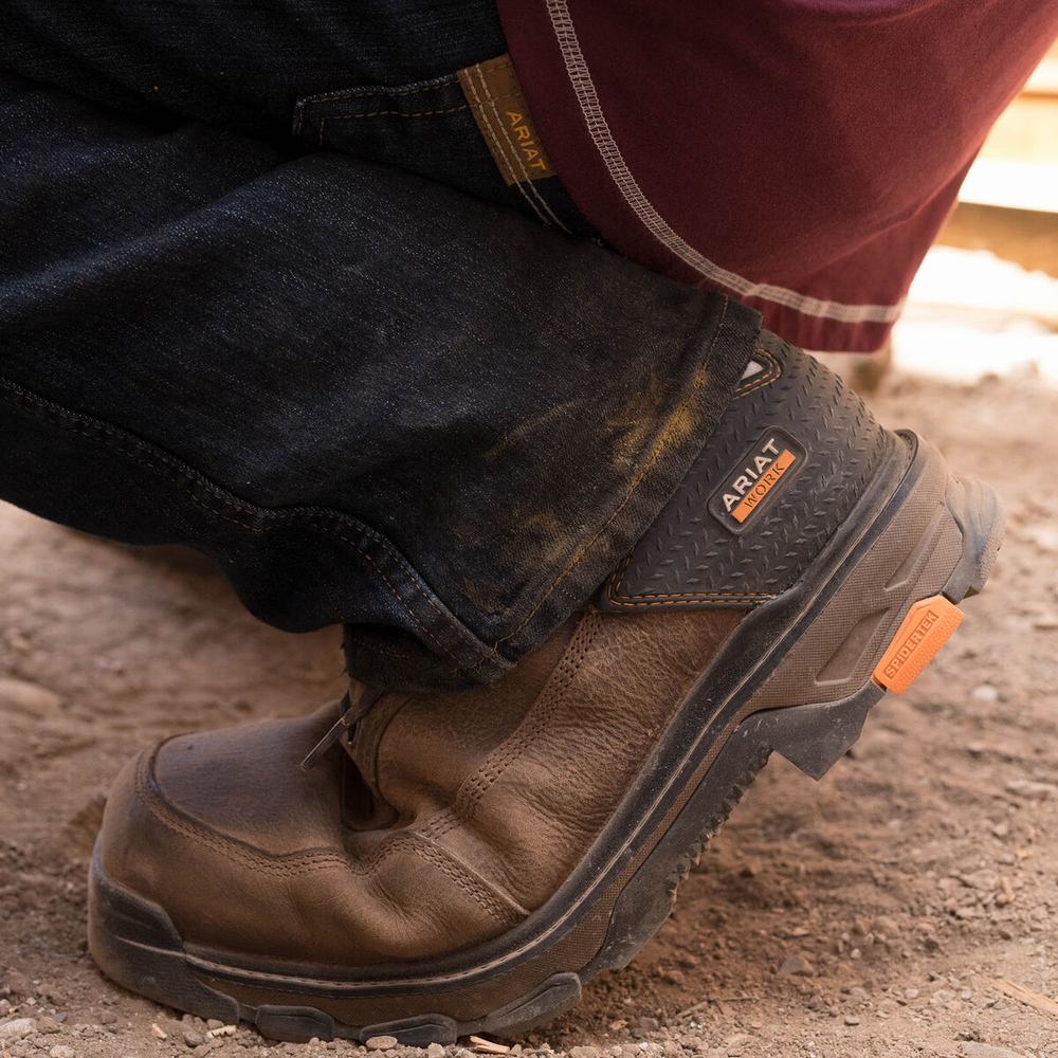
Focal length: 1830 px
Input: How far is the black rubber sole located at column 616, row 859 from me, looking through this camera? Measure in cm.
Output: 50.7
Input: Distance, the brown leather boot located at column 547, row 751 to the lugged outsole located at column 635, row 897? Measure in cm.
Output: 4.8
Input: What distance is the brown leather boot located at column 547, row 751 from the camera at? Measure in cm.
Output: 51.0
